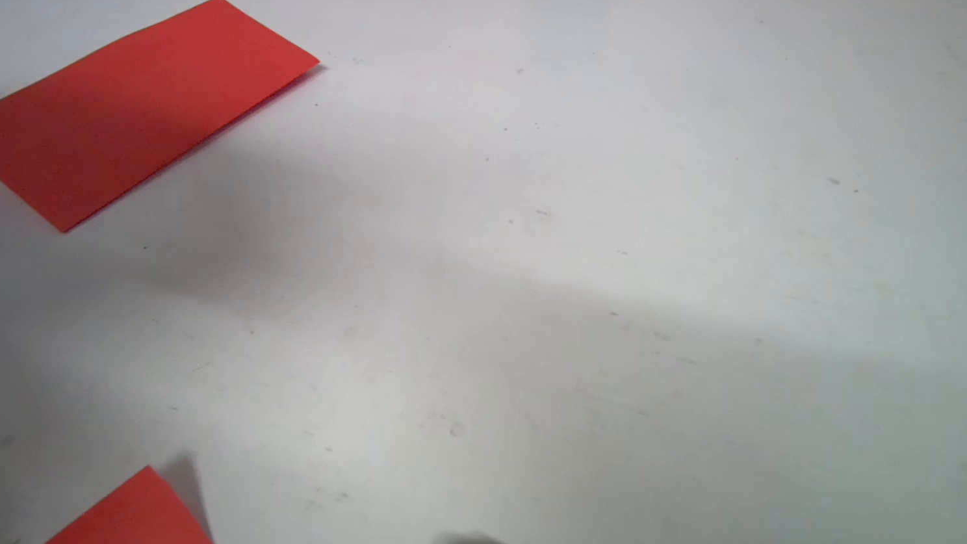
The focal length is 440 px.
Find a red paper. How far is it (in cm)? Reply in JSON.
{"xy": [92, 129], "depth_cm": 19.6}
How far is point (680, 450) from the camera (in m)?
0.116
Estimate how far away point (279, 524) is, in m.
0.109
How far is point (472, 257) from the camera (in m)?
0.159
